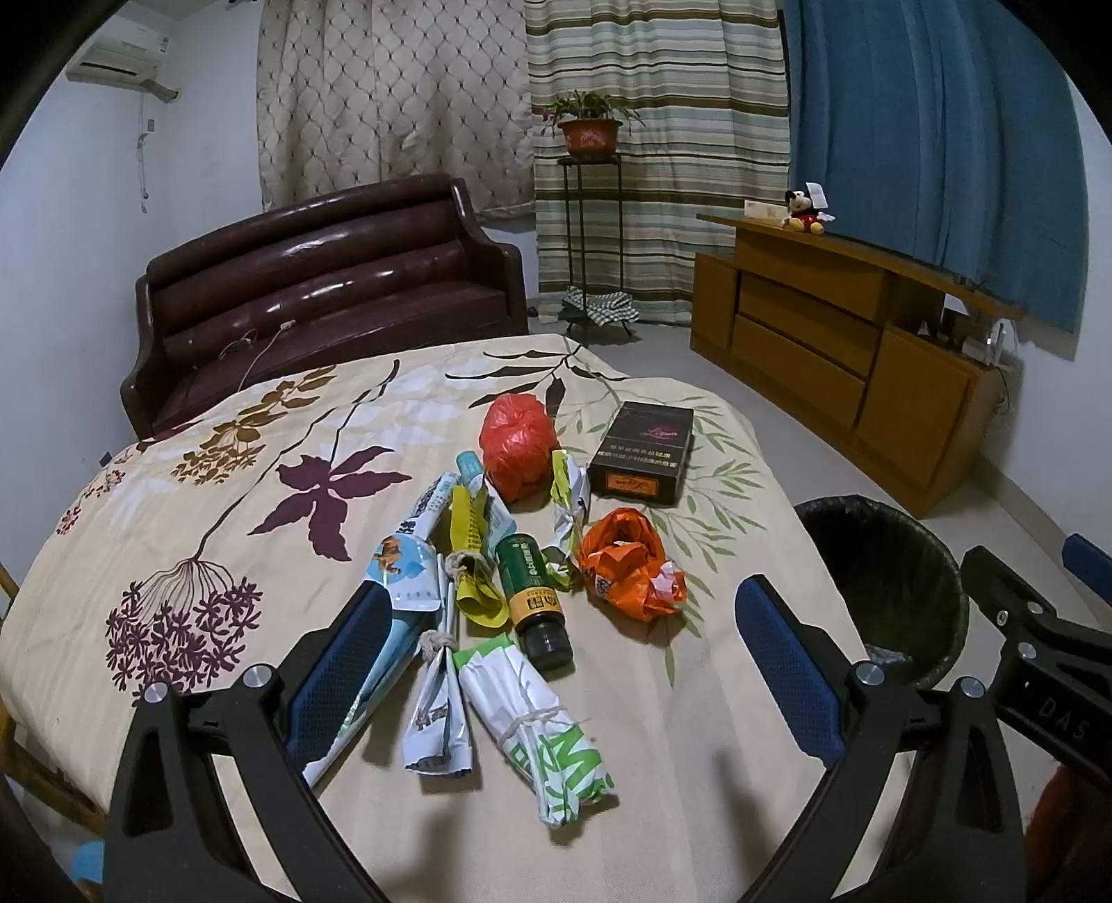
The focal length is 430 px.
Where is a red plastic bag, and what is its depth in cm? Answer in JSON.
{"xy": [519, 440], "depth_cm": 25.8}
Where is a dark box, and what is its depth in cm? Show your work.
Location: (646, 443)
Edge pixels: (600, 445), (686, 457)
Apparent span = √((686 - 600)² + (457 - 445)²) = 87 px
Actual span ≈ 5.6 cm
Distance = focal length · actual span / apparent span = 430 · 5.6 / 87 = 27.7 cm
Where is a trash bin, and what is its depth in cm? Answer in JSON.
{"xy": [897, 578], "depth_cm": 36.0}
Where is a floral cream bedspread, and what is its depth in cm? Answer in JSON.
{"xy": [226, 537], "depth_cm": 24.1}
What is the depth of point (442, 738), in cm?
13.2
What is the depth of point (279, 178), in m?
1.55
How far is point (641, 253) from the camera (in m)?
2.04
